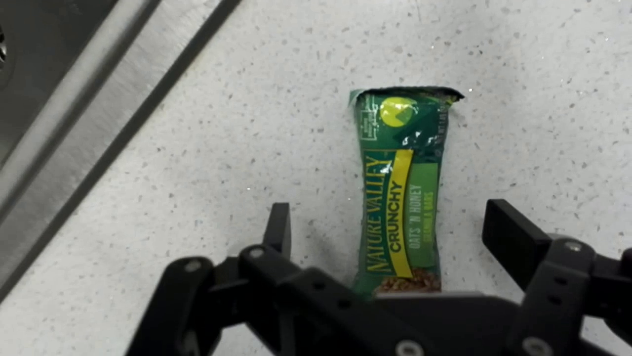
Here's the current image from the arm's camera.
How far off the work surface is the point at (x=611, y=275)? Around 8.8 centimeters.
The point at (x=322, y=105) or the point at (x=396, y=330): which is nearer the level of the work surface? The point at (x=322, y=105).
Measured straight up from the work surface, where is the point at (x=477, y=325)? Around 11.6 centimeters.
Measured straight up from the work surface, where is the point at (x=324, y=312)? Around 12.1 centimeters.
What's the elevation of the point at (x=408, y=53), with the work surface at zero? Around 0.0 centimeters.
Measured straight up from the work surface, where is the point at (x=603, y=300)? Around 8.8 centimeters.
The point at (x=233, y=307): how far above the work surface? Around 9.8 centimeters.
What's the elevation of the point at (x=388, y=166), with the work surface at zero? Around 2.6 centimeters.
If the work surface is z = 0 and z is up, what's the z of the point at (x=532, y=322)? Around 12.3 centimeters.
